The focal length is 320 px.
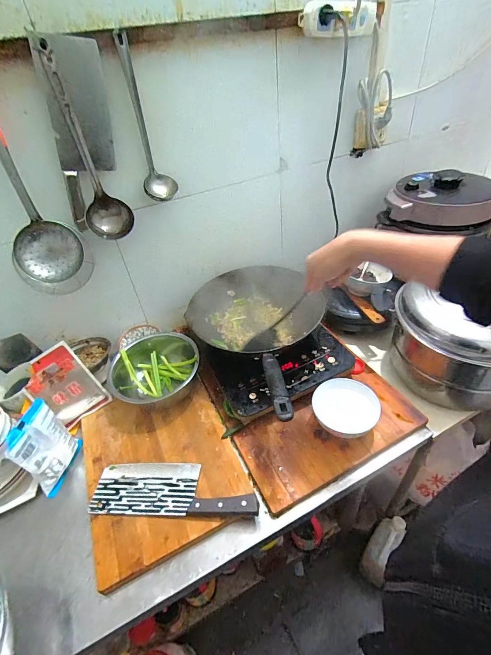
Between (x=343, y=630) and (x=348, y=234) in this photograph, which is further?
(x=343, y=630)

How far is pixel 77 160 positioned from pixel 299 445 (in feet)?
2.300

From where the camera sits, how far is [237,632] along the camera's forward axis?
1.042m

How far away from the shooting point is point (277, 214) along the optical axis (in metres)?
0.931

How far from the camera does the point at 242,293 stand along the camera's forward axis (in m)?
0.879

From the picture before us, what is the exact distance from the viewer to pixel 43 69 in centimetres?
51.5

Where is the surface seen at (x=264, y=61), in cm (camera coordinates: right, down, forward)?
(4.1, -56.9, 68.3)

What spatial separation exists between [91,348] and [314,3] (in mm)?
914

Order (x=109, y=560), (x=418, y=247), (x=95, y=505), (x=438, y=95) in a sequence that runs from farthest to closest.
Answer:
(x=438, y=95) → (x=95, y=505) → (x=109, y=560) → (x=418, y=247)

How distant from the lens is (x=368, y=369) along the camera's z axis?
2.473ft

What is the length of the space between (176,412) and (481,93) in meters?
1.320

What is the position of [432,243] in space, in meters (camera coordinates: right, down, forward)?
(0.227, -0.103, 0.391)

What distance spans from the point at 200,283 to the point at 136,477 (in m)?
0.536

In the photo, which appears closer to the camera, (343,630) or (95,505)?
(95,505)

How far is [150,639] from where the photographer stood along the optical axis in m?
0.890

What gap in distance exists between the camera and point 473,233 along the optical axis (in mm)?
860

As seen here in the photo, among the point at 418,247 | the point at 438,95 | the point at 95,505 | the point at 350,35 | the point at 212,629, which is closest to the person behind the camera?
the point at 418,247

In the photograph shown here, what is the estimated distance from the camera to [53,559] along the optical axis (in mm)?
543

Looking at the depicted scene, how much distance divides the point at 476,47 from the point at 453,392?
120.1cm

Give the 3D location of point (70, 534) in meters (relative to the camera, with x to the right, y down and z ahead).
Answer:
(-0.317, 0.374, 0.580)

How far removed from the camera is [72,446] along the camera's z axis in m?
0.674

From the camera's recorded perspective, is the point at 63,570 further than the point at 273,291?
No

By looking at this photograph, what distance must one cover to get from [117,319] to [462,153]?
1280 millimetres
